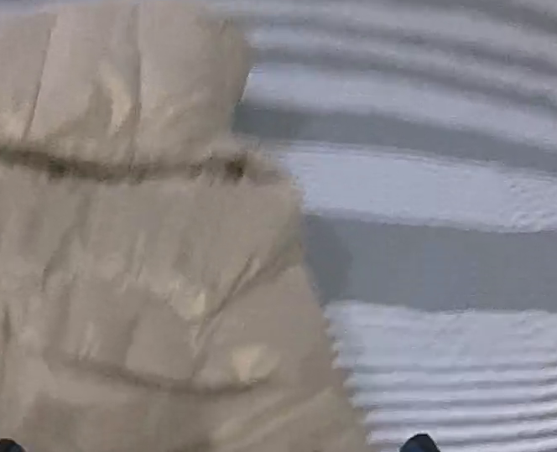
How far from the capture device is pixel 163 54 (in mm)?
336

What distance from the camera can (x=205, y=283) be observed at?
0.688ft

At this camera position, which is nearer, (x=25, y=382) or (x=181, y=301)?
(x=25, y=382)

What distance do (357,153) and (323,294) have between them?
0.165 meters

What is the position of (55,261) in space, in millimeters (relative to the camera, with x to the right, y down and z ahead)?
(-96, 14, 208)

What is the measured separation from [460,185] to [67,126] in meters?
0.284

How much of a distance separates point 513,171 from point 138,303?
14.15 inches

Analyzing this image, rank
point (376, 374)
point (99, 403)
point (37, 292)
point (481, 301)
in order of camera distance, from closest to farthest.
point (99, 403) < point (37, 292) < point (376, 374) < point (481, 301)

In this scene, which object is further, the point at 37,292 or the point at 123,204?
the point at 123,204

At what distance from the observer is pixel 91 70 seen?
30.7cm

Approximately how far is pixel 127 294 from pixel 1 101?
0.541 feet

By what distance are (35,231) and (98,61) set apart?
14.5 centimetres

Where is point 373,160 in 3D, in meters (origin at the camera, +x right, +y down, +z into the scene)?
(0.073, -0.051, 0.391)

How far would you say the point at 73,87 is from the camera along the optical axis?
11.53 inches

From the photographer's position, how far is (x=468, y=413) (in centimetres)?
21.5

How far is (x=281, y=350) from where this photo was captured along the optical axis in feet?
0.605

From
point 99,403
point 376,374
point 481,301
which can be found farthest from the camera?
point 481,301

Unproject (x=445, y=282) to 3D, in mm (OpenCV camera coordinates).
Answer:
(97, 30, 287)

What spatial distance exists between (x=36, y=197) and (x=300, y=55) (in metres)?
0.406

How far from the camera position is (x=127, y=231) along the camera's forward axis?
233mm

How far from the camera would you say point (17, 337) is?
0.553 ft

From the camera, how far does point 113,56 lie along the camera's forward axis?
12.63 inches

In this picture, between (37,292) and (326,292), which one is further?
(326,292)
